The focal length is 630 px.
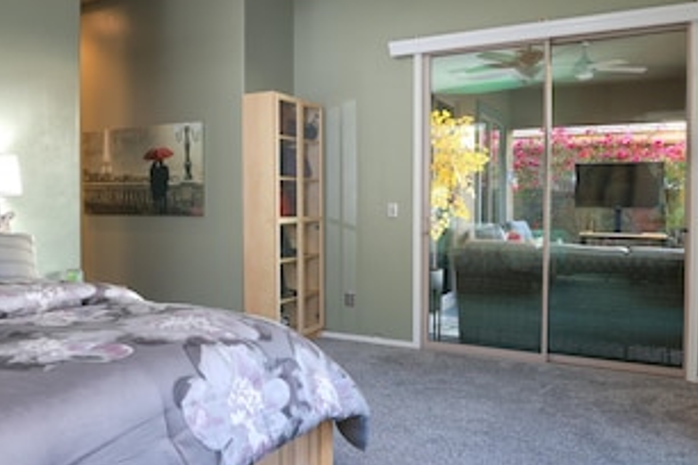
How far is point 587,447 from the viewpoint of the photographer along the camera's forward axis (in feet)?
9.94

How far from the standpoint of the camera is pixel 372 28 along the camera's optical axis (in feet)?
16.1

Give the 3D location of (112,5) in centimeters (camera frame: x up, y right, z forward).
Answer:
(190, -197, 495)

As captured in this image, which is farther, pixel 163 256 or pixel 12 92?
pixel 163 256

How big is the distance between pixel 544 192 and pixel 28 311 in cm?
354

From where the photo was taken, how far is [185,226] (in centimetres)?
484

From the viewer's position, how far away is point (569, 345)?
4.54m

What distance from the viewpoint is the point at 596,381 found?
4.10 metres

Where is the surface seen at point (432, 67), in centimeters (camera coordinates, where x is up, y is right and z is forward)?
(123, 58, 479)

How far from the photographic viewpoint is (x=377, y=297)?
16.3 feet

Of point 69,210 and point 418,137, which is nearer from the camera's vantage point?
point 69,210

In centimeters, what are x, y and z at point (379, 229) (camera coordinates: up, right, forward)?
(3, 20, 497)

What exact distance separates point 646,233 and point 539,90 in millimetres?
1145

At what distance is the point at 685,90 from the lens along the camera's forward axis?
13.9ft

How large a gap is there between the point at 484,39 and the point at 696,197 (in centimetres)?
163

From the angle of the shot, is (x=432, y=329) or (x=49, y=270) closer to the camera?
(x=49, y=270)

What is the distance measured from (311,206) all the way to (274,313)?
102 cm

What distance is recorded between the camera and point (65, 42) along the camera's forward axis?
3625mm

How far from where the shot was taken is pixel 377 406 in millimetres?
3447

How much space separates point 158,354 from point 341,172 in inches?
145

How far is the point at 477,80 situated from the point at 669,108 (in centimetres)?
119
